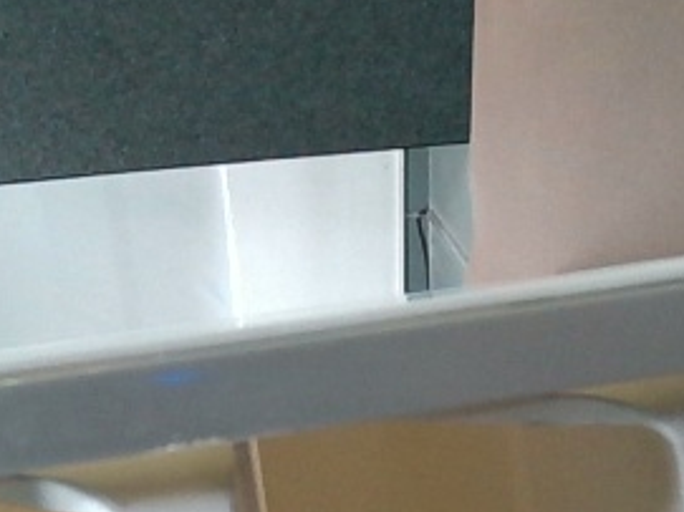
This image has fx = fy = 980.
### Which object lies further away from the lens, pixel 193,339 or pixel 402,442?
Options: pixel 193,339 | pixel 402,442
pixel 402,442

### Find the distance between pixel 336,485 and the camera.
Options: 32.7 cm | 16.5 cm | 23.3 cm | 46.1 cm
23.3 cm

### What is the distance between the camera and pixel 584,475?
Options: 15.0 cm | 7.5 cm
15.0 cm

### Guess how far pixel 576,493 is from the lens.
Options: 15.5 cm | 24.8 cm | 39.8 cm
15.5 cm

